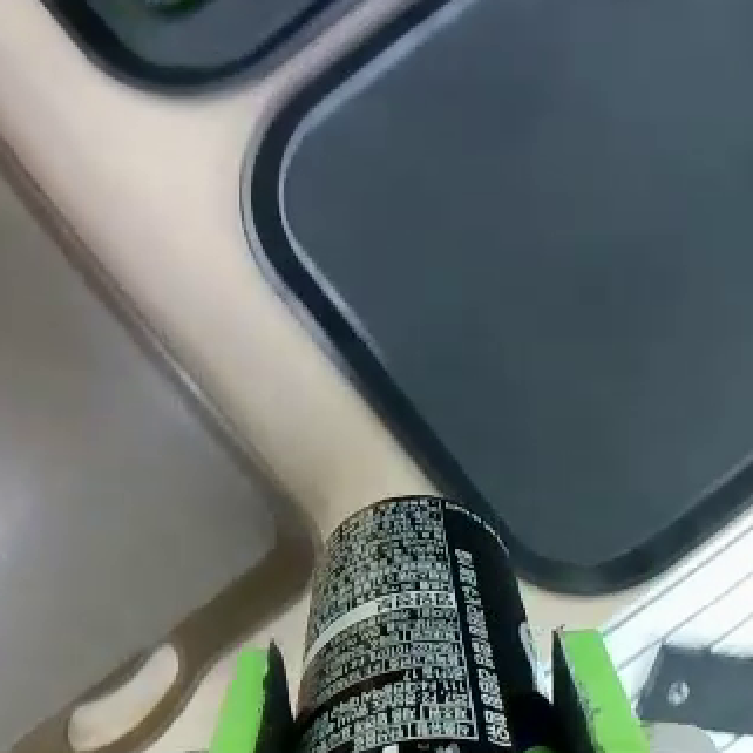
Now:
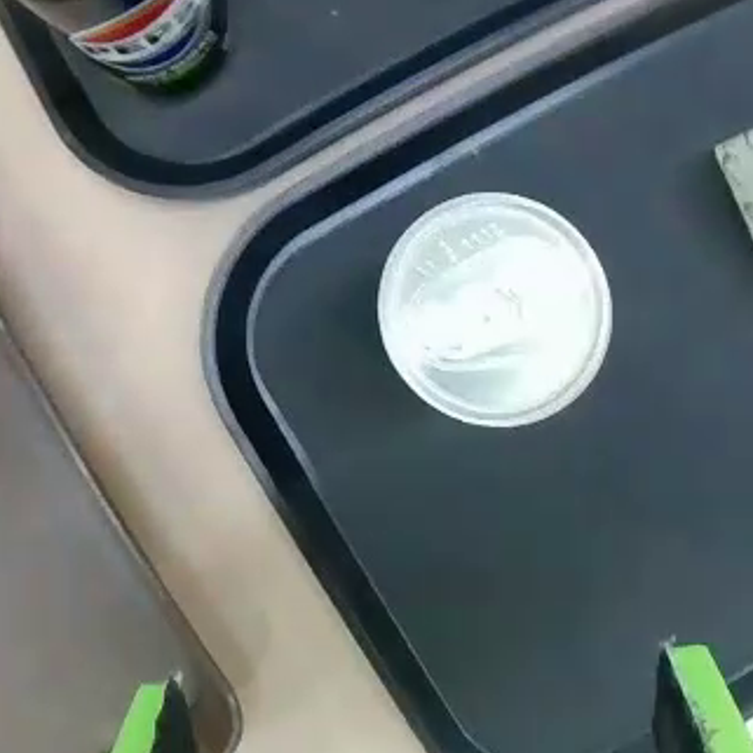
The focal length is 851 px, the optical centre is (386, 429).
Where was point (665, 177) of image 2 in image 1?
[622, 19]
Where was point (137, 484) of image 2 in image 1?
[203, 351]
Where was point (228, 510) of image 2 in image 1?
[287, 359]
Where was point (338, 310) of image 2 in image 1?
[357, 171]
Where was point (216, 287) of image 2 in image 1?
[247, 168]
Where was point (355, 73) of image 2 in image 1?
out of view
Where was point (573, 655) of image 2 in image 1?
[607, 448]
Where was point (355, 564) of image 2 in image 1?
[404, 390]
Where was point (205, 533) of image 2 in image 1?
[269, 384]
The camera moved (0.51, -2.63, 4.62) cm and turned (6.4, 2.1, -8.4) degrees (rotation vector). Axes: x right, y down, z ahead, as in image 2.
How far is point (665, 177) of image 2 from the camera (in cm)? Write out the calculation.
Same point in image 1: (622, 19)
Lens distortion: too large to triangulate
Depth by eye: about 29.5 cm
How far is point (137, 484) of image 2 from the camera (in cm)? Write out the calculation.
Same point in image 1: (203, 351)
Lens distortion: too large to triangulate
Depth by eye: about 31.2 cm
